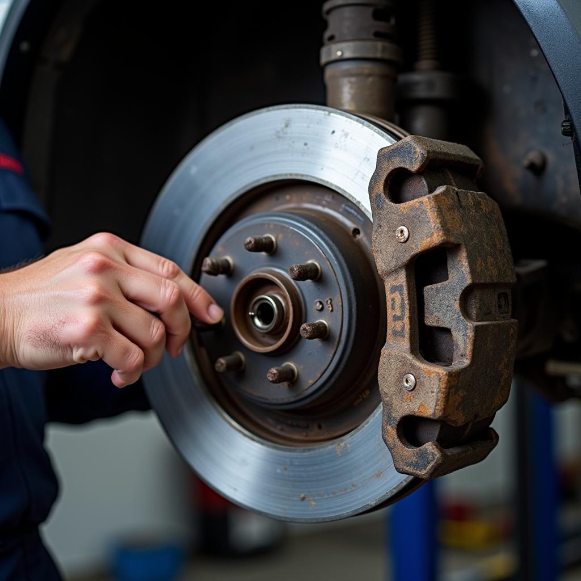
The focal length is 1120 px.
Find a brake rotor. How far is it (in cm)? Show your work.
Pixel: (264, 337)
Edges: (269, 108), (290, 517)
Size in the image = sqrt((290 - 269)^2 + (517 - 108)^2) = 410 px
Physical size: about 33.1 cm
Depth = focal length * physical size / size in the image = 1120 * 33.1 / 410 = 90.4 cm
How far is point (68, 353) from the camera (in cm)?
83.5
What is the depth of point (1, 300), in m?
0.848
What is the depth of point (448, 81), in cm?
97.5
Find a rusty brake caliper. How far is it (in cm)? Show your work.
Pixel: (441, 305)
Edges: (432, 140), (449, 470)
Size in the image = sqrt((449 - 432)^2 + (470 - 140)^2) = 330 px
Physical size: about 23.3 cm
Depth = focal length * physical size / size in the image = 1120 * 23.3 / 330 = 79.1 cm
